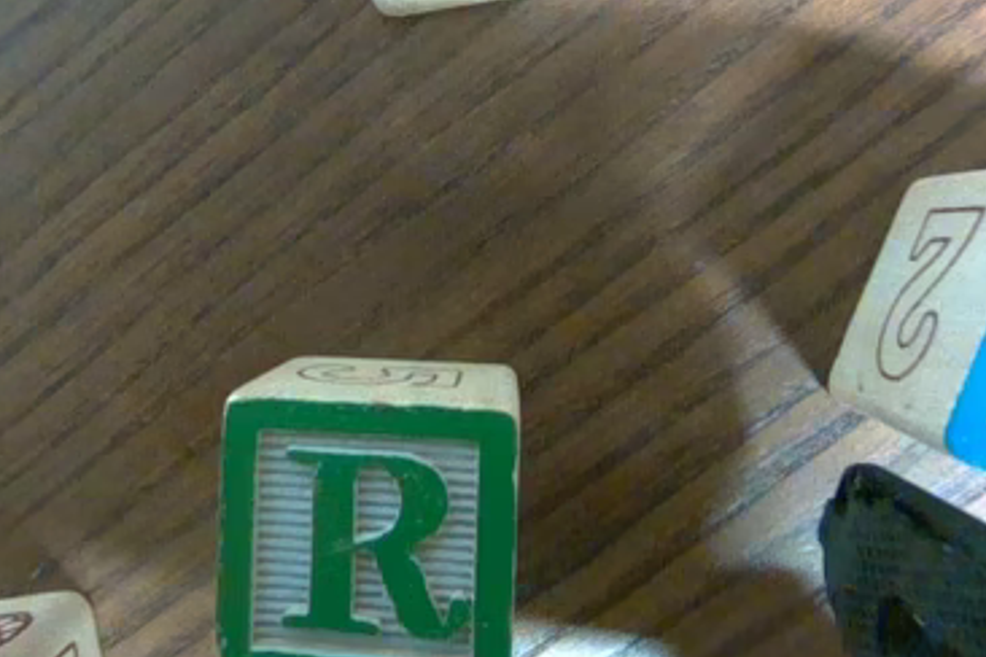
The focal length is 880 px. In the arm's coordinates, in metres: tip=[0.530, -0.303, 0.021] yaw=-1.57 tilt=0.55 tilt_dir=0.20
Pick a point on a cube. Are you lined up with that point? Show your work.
Cube: pixel (367, 440)
Going straight down, the gripper lands at: (379, 517)
Error right in the image ~ 0.000 m
Error up in the image ~ 0.010 m
Image right, in the arm's axes = (cos(yaw), sin(yaw)) = (cos(-1.57), sin(-1.57)) = (0.001, -1.000)
Image up, in the arm's axes = (-sin(yaw), cos(yaw)) = (1.000, 0.001)
Move = error right * image right + error up * image up = 0.000 * (0.001, -1.000) + 0.010 * (1.000, 0.001) = (0.010, 0.000) m
Goal = tip + move = (0.530, -0.303) + (0.010, 0.000) = (0.540, -0.303) m
Length of the move = sqrt(0.010**2 + 0.000**2) = 0.010 m
Lined up (within 0.02 m)? 0.010 < 0.02, so yes
